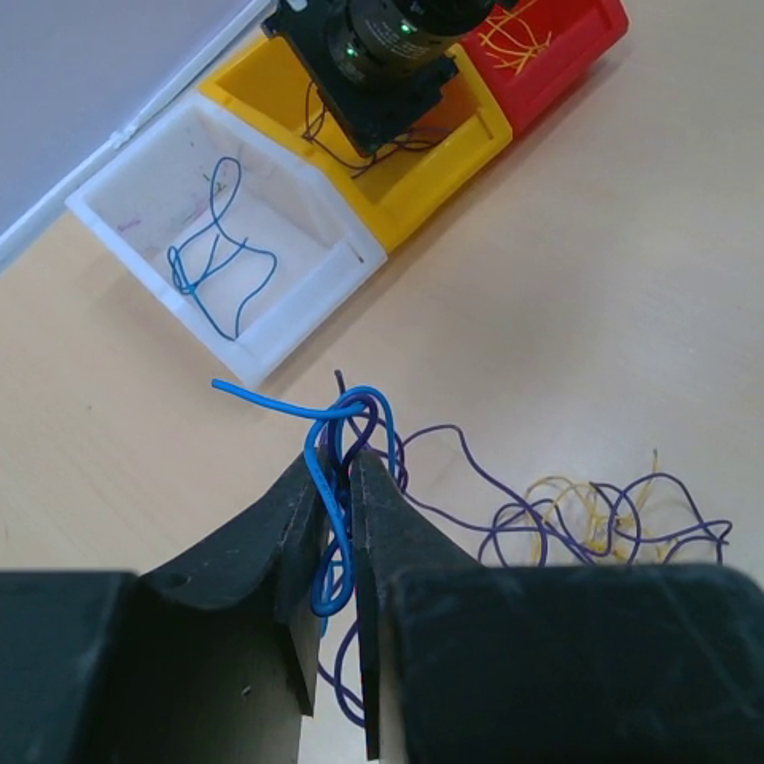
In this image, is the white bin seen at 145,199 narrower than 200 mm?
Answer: Yes
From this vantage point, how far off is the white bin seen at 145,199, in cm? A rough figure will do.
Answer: 44 cm
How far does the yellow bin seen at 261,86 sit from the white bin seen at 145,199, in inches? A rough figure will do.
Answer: 5 in
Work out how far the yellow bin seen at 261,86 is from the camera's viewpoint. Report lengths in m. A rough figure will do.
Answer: 0.44 m
